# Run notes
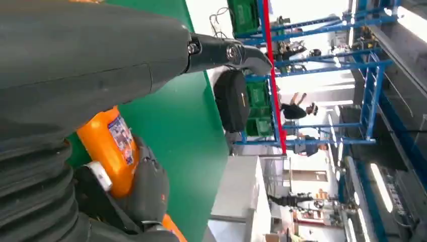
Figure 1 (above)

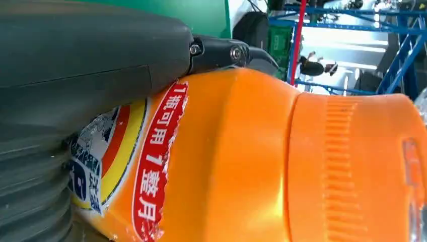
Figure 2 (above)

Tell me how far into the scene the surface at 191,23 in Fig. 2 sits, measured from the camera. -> approximately 24.4 inches
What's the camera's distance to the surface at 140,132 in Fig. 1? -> approximately 20.3 inches
